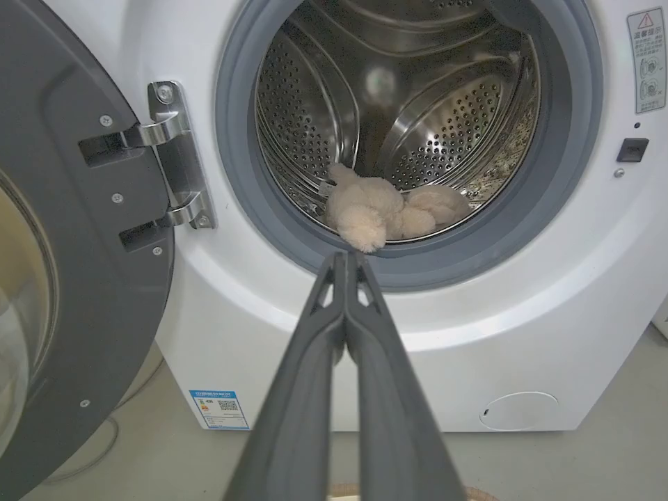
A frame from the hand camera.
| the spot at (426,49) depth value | 57.6cm. |
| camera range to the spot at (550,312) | 37.4cm. |
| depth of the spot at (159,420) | 61.4cm. |
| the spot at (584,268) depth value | 35.3cm. |
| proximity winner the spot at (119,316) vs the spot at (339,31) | The spot at (119,316). |
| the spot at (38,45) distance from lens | 20.2cm. |
